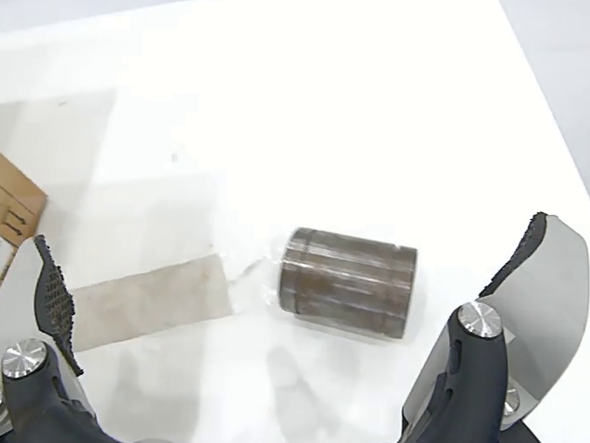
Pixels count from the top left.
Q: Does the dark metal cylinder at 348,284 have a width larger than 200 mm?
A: no
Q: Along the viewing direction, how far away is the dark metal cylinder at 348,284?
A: about 8.8 in
